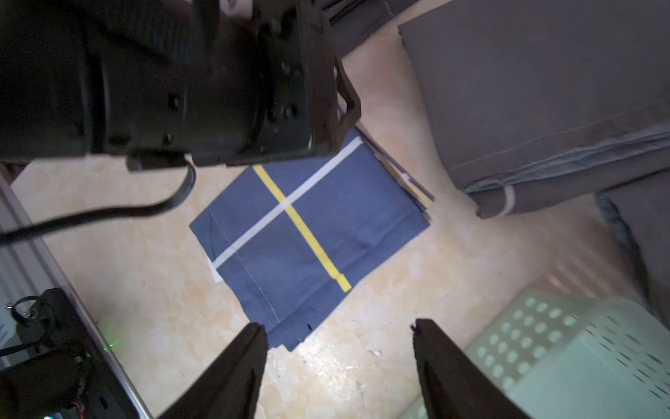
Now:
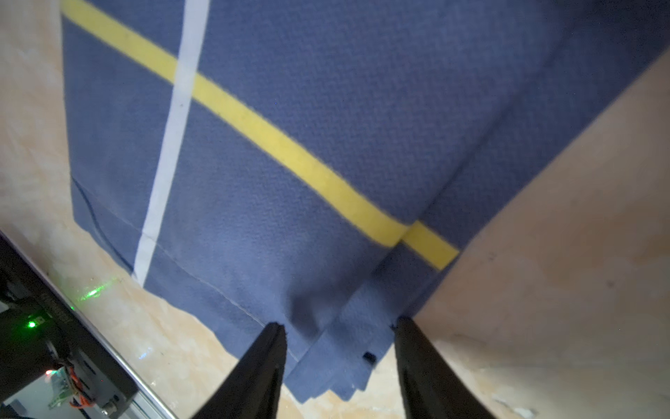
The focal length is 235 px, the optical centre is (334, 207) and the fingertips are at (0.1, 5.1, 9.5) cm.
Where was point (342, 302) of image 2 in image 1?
[308, 297]
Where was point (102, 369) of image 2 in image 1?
[117, 401]
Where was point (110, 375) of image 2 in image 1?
[122, 406]
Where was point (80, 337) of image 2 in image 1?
[105, 374]
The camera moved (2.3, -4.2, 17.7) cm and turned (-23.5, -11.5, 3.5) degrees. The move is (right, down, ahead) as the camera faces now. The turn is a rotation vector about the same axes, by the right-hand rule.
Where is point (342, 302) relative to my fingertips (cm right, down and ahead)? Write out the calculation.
Same point in image 1: (308, 297)
Lens distortion: small, but non-square pixels can throw off triangulation
Estimated depth ≈ 9.4 cm
Right of the camera ≈ 0.3 cm
Down from the camera ≈ 3.5 cm
From the fingertips = (right, down, depth) - fingertips = (0.3, 3.5, 9.4) - (0.1, 5.1, 9.5) = (0.2, -1.6, -0.1) cm
Would closing now pinch that exact spot? maybe
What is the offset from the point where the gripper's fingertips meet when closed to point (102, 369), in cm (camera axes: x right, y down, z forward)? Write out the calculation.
Same point in image 1: (117, 401)
Lens distortion: small
Without the rotation = (117, 401) rotated by (23.5, 11.5, -3.5) degrees = (227, 269)
Parallax in x = 227 - 102 = 125 px
Pixels from centre = 227 - 334 = -107 px
Depth = (focal length * move right - pixels from centre * move ahead) / parallax = (235 * 2.3 - (-107) * 17.7) / 125 = (540.5 - (-1893.9)) / 125 = 2434.4 / 125 = 19.5 cm
Right of the camera ≈ -19.4 cm
Down from the camera ≈ 12.6 cm
From the fingertips = (right, down, depth) - fingertips = (-19.4, 12.6, 19.5) - (0.1, 5.1, 9.5) = (-19.5, 7.5, 10.0) cm
Would closing now pinch that exact spot? no
